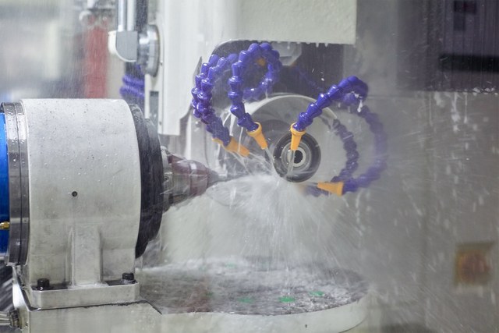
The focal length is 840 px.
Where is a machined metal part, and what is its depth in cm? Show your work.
Position in the image: (74, 200)
Opposite edges: (69, 100), (80, 305)
Apparent size = sqrt((80 - 69)^2 + (305 - 100)^2) = 205 px
True size: about 27.0 cm
Depth = focal length * true size / apparent size = 840 * 27.0 / 205 = 110.6 cm
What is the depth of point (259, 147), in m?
1.37
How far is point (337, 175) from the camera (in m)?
1.44
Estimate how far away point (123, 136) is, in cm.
112.6
